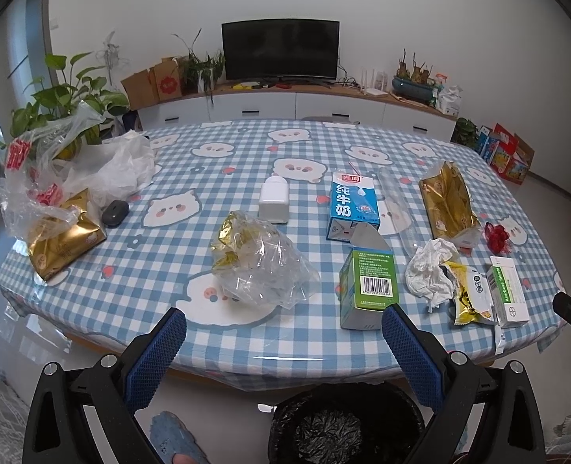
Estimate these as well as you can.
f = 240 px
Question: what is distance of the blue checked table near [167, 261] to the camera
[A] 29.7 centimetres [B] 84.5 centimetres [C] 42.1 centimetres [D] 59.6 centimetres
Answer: A

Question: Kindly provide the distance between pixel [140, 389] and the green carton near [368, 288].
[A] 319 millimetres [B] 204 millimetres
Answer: B

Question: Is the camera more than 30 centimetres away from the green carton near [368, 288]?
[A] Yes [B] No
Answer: B

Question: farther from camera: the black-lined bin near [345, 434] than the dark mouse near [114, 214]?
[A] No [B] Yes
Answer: B

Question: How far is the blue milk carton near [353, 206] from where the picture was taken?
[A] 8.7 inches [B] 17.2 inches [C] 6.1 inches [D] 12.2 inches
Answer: D

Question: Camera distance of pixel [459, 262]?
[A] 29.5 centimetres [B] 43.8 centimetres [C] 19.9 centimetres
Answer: A

